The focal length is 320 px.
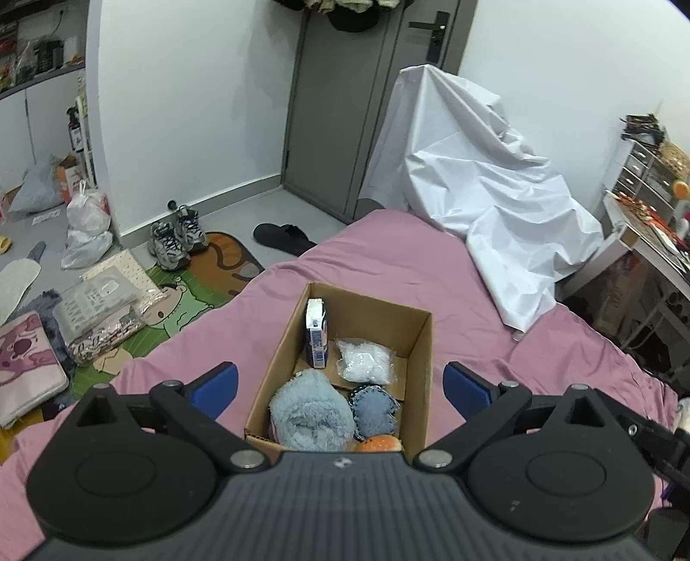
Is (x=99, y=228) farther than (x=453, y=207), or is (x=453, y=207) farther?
(x=99, y=228)

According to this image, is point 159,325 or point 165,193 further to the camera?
point 165,193

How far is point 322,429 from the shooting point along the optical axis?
0.270m

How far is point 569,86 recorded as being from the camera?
2.081ft

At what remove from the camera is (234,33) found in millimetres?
890

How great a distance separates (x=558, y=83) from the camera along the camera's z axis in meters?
0.653

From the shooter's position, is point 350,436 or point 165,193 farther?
point 165,193

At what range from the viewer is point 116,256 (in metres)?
1.005

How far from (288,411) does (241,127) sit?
1.321 meters

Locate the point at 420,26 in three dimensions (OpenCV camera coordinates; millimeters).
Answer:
(273, -900, 806)

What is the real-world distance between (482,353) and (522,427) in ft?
1.293

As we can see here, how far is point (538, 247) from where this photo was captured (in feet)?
2.116

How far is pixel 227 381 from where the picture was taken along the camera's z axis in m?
0.120

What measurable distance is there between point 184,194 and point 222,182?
0.200m

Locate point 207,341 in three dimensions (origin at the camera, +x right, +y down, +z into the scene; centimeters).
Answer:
(-17.2, 6.8, 38.1)

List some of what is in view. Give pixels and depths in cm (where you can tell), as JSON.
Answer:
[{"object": "white bag", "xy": [367, 360], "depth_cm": 35.3}, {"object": "upright carton", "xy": [317, 334], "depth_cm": 34.2}, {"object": "fluffy blue toy", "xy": [308, 409], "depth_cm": 26.8}, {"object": "pink bed", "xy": [388, 258], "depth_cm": 56.3}, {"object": "open box", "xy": [420, 345]}, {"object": "denim pouch", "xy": [372, 408], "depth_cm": 31.5}]

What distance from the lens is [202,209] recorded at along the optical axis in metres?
1.313

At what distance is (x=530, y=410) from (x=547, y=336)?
50.4 centimetres
